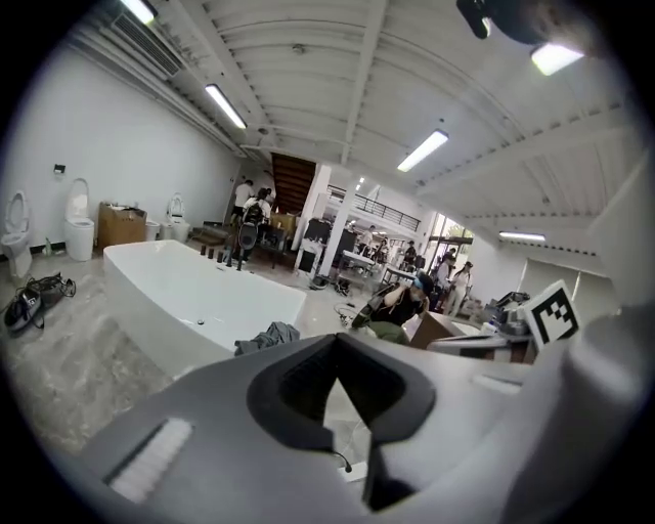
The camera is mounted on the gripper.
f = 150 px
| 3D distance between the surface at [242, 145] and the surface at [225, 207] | 201 cm |
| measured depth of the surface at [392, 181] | 318 cm |
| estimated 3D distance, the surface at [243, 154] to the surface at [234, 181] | 102 cm |
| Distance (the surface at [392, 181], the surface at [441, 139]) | 201 cm |
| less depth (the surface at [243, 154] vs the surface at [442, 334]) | the surface at [442, 334] |
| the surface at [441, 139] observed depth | 123 cm |
